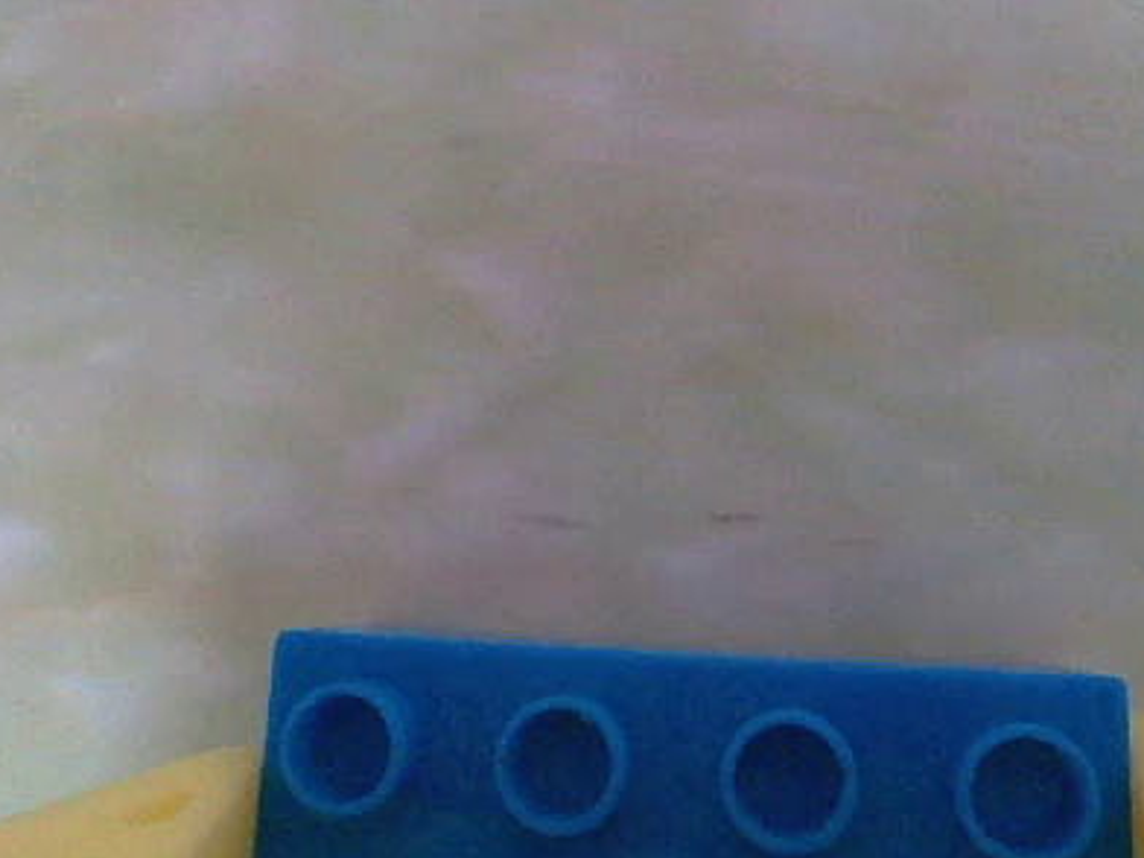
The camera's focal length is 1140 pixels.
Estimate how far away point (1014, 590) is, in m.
0.103
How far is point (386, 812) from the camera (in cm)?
8.2
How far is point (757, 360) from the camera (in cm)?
11.0
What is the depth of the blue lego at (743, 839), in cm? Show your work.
Physical size ≈ 6.4 cm
Edges: (258, 839), (1130, 839)
Size in the image = 1130 - 258 = 872 px
Distance = focal length · physical size / size in the image = 1140 · 6.4 / 872 = 8.4 cm
